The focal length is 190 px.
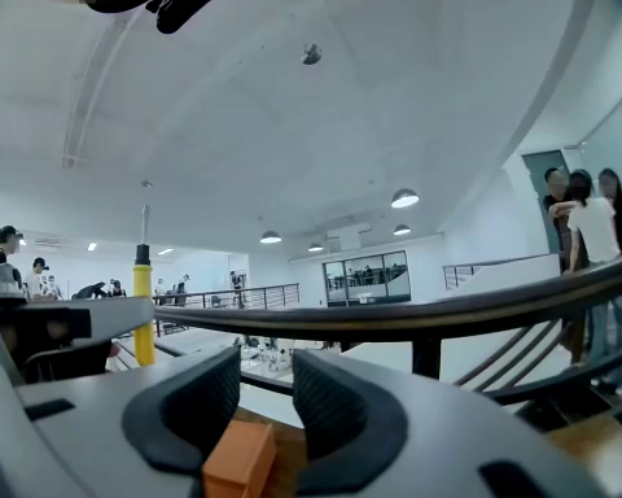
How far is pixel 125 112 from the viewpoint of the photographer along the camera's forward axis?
141.2cm

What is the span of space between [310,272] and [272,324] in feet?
17.982

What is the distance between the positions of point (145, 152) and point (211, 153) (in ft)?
3.346

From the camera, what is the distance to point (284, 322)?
0.468 metres

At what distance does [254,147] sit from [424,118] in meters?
2.622

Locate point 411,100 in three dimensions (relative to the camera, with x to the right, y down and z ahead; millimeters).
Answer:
(1448, -2001, 2253)

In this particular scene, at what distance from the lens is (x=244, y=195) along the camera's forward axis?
375.3 cm

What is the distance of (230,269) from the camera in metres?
4.931

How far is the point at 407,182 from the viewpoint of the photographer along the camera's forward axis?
4027 millimetres

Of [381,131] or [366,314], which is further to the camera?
[381,131]

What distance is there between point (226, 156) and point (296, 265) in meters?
3.872

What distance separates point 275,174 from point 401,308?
3454 mm

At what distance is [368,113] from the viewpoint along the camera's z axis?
2.452 m

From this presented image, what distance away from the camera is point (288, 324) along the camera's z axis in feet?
1.521

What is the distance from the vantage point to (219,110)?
2.000 m

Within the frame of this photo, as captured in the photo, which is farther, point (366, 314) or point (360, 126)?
point (360, 126)

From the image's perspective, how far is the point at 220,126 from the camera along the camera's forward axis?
2223 mm

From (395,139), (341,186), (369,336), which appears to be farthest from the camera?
(341,186)

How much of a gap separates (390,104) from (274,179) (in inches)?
89.35

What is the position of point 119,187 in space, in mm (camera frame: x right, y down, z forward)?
(-3202, -1116, 2292)

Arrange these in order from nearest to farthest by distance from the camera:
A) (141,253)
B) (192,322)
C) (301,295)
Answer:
(141,253)
(192,322)
(301,295)

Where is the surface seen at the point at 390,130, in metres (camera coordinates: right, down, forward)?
(1.283, -1.811, 2.754)

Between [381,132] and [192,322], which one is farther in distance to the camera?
[381,132]
